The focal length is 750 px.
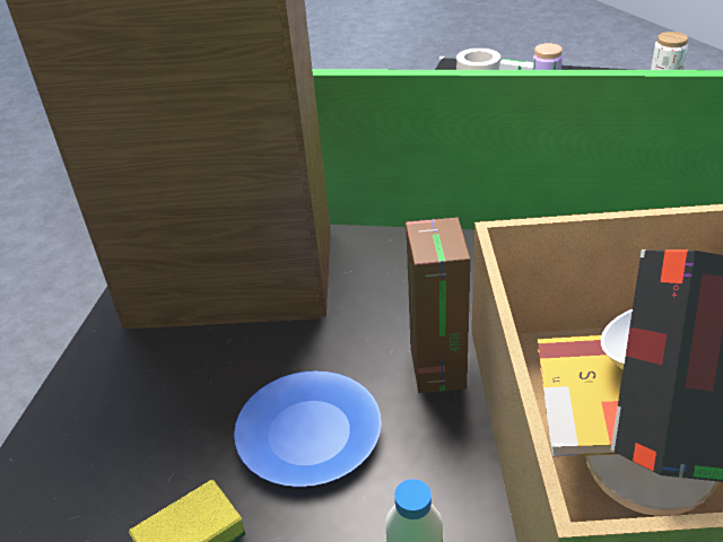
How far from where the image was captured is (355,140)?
3.997ft

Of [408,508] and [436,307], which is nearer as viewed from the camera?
[408,508]

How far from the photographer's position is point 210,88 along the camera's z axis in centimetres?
79.7

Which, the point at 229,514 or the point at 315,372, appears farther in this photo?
the point at 315,372

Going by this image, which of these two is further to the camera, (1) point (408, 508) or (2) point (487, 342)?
(2) point (487, 342)

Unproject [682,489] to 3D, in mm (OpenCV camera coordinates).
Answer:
(319, 217, 747)

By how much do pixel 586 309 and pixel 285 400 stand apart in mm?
384

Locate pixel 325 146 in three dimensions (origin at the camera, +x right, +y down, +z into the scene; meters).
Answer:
(-0.058, -0.205, 1.233)

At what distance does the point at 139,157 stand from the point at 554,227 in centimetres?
47.4

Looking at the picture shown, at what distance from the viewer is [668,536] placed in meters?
0.543

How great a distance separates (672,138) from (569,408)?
0.592 m

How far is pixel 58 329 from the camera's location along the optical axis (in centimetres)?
245.5

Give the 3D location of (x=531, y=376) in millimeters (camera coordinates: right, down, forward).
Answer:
(201, 125, 888)

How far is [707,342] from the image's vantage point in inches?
21.49

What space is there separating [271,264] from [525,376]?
39.3cm

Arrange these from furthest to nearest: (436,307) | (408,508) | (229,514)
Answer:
(436,307) → (229,514) → (408,508)

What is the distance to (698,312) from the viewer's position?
544 millimetres

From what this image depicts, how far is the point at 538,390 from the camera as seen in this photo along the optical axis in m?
0.871

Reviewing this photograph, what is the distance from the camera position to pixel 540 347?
0.792 m

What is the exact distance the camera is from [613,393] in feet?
2.373

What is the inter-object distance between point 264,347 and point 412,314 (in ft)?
0.724

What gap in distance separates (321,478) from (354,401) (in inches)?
4.42

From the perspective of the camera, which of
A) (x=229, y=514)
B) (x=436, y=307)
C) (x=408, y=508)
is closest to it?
(x=408, y=508)
